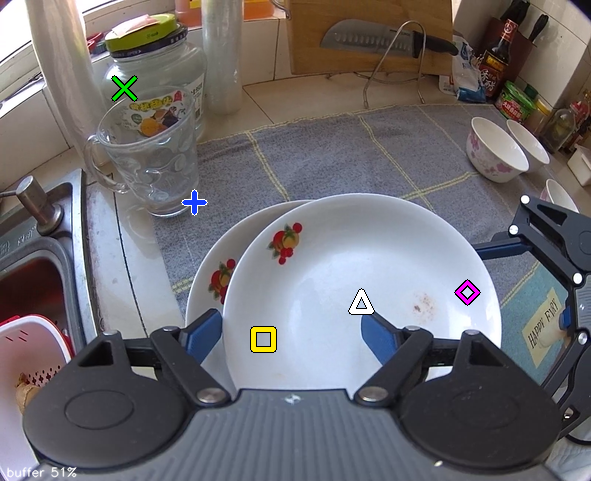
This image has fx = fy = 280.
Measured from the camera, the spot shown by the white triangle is 6.7 in away.
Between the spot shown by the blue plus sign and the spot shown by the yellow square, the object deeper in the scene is the spot shown by the blue plus sign.
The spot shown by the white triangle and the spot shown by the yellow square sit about 2.7 in from each other.
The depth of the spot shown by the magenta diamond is 6.3 in.
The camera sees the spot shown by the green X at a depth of 7.6 in.
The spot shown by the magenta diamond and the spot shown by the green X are 13.2 in apart.
